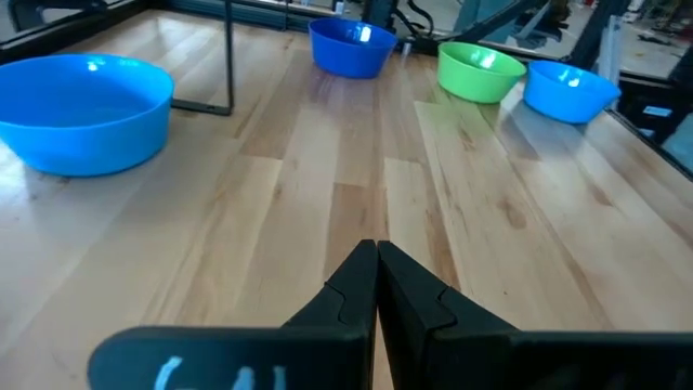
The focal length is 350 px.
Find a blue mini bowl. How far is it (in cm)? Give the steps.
Position in the image: (569, 93)
Edge pixels: (527, 82), (607, 105)
Size in the image = √((607 − 527)² + (105 − 82)²) = 83 px
True size ≈ 10.2 cm
Depth = focal length × true size / size in the image = 350 × 10.2 / 83 = 43.0 cm
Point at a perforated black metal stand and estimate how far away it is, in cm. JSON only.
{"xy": [184, 104], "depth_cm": 33.7}
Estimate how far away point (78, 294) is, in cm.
17.5
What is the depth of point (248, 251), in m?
0.215
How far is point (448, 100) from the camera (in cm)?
45.9
